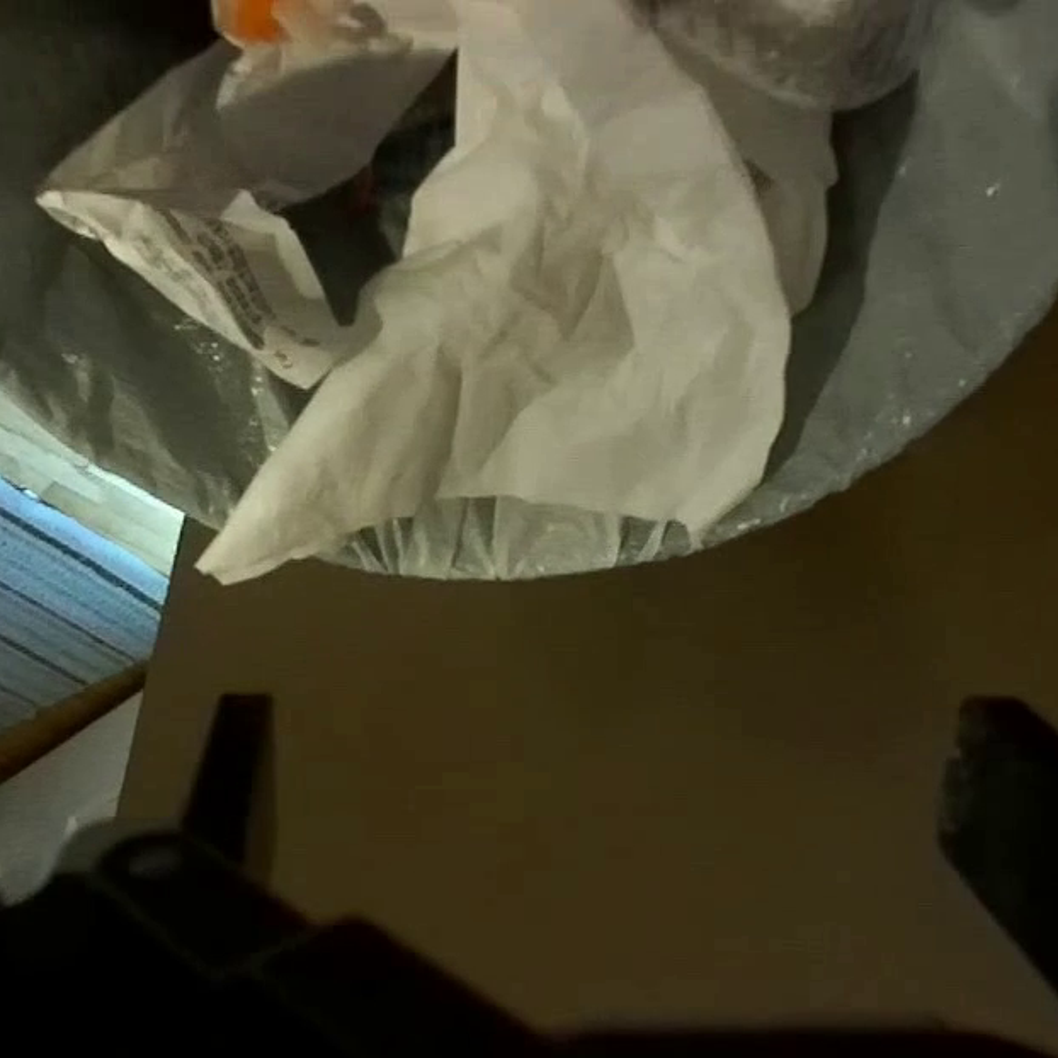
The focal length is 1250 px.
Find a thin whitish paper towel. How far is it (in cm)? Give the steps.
Pixel: (560, 376)
Edge pixels: (383, 272), (769, 447)
Apparent span = √((769 − 383)² + (447 − 272)²) = 424 px
Actual span ≈ 11.4 cm
Distance from the camera = focal length × actual span ÷ apparent span = 1250 × 11.4 ÷ 424 = 33.6 cm
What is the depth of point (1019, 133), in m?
0.273
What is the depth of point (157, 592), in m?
2.366
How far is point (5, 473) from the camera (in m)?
2.102
